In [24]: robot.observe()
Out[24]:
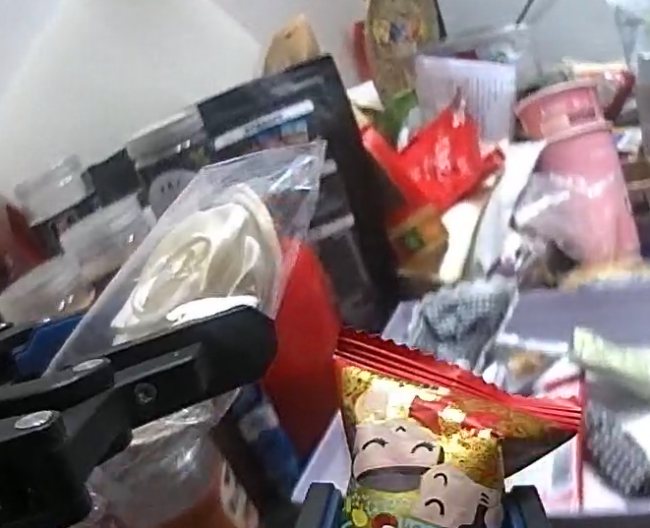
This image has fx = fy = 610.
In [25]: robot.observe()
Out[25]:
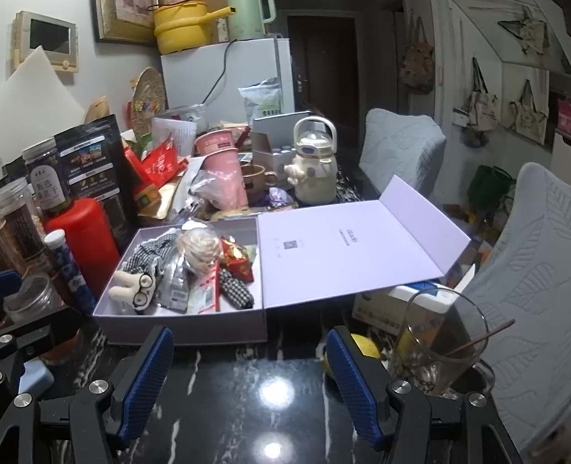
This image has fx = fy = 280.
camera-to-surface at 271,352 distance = 0.316 m
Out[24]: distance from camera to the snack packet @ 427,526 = 0.096 m
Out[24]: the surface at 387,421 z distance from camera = 0.111 m
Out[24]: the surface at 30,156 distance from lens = 0.484 m
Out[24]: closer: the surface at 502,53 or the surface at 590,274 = the surface at 590,274
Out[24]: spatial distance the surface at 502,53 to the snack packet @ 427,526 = 0.650 m
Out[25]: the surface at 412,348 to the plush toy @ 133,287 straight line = 0.342 m
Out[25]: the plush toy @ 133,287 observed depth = 0.337 m
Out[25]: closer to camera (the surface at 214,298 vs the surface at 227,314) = the surface at 227,314
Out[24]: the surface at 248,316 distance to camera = 0.144 m
